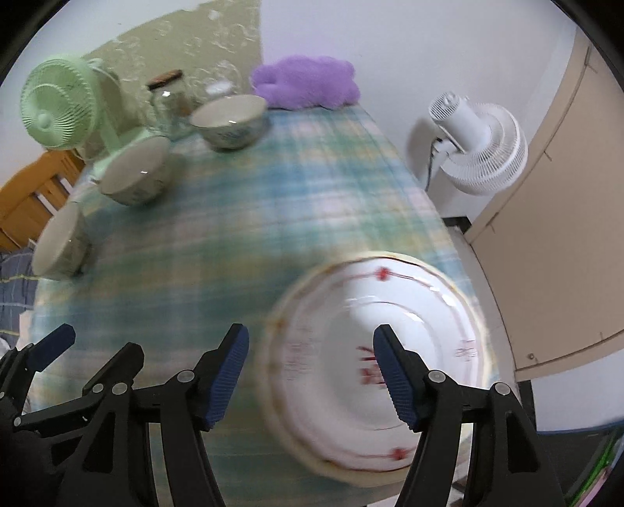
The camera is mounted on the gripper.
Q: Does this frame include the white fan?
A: yes
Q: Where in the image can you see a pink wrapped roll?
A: pink wrapped roll not found
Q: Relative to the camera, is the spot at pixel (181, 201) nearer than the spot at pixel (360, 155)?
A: yes
